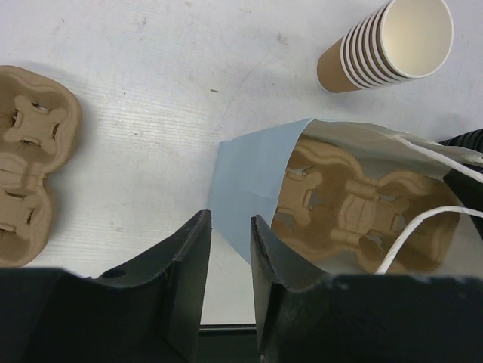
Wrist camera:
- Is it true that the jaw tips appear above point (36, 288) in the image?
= yes
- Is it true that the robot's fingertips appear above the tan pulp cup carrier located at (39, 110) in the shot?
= no
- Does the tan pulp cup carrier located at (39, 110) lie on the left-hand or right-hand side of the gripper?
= left
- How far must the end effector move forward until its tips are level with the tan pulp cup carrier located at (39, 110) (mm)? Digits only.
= 204
